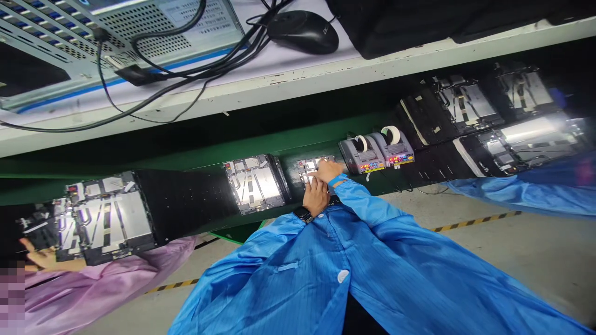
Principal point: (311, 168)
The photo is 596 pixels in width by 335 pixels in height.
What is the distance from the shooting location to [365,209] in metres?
0.382

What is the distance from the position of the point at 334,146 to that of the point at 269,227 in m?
0.512

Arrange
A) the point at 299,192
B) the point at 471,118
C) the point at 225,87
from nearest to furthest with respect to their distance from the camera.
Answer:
the point at 225,87, the point at 471,118, the point at 299,192

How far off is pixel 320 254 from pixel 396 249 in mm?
126

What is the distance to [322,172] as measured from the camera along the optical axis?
0.453 metres

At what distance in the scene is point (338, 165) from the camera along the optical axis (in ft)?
1.549

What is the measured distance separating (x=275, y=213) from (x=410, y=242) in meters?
0.540

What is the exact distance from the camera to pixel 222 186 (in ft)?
2.135

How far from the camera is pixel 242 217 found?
0.632 m

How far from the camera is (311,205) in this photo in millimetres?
452

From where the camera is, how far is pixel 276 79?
0.244 metres

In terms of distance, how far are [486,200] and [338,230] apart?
1.094 metres

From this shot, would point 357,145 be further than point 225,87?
Yes

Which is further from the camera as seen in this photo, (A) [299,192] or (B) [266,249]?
(A) [299,192]

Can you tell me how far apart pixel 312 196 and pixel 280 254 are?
22.2 centimetres

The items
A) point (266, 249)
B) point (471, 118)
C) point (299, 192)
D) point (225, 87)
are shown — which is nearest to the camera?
point (225, 87)

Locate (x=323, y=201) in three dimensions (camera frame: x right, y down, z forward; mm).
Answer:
(38, 142, 473)

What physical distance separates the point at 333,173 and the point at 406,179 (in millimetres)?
422

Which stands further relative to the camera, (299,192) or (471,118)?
(299,192)

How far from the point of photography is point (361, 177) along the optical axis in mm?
652

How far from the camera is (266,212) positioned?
66.6 centimetres

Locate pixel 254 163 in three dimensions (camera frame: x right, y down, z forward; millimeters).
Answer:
(-195, -22, 498)

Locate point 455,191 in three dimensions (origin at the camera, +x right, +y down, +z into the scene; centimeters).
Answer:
(104.0, 21.4, 104.7)
